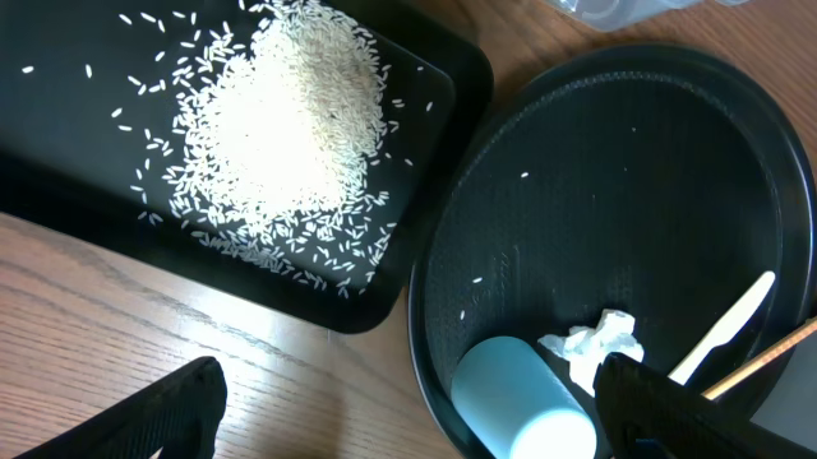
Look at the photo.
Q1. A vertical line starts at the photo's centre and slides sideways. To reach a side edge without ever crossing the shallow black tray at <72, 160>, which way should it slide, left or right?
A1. right

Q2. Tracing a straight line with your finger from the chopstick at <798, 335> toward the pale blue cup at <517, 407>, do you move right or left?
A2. left

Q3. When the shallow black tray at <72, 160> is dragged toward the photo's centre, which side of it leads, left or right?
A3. right

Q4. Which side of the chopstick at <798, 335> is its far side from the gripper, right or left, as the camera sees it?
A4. right

